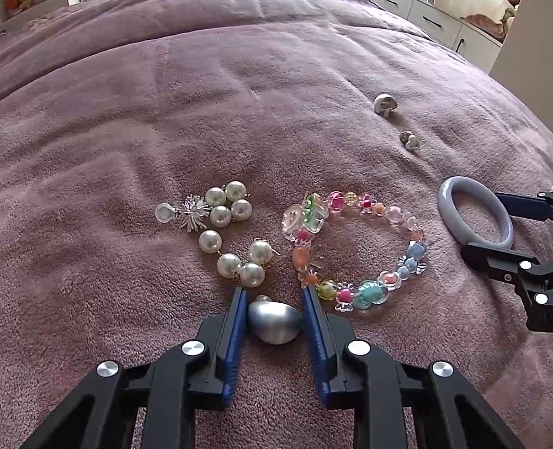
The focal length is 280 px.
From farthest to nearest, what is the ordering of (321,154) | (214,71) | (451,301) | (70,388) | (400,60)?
(400,60), (214,71), (321,154), (451,301), (70,388)

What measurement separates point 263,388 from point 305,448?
0.104 feet

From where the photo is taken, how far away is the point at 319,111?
20.9 cm

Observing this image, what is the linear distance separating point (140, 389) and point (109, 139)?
17.6 cm

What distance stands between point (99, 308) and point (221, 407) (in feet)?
0.259

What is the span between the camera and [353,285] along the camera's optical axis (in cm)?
12.8

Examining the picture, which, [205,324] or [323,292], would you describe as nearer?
[205,324]

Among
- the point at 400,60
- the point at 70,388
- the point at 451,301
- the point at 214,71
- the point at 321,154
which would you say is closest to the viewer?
the point at 70,388

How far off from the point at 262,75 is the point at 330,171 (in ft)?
0.440

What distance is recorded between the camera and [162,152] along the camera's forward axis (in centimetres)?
16.8

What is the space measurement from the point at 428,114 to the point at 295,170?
0.560 feet

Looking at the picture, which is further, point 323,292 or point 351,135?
point 351,135

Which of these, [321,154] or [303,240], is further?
[321,154]

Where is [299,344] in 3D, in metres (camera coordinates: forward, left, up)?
(0.110, -0.010, -0.050)

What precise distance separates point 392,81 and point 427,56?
0.180m

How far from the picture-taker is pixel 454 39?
3.240ft

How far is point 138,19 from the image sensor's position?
0.308 m

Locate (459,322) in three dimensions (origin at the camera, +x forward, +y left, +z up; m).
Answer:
(0.119, -0.097, -0.051)

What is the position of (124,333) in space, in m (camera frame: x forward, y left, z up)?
(0.102, 0.065, -0.047)

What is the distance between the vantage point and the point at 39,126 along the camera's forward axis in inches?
7.10

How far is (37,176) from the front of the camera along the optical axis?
0.149 m

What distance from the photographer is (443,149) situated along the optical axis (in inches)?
8.12

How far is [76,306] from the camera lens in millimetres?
103
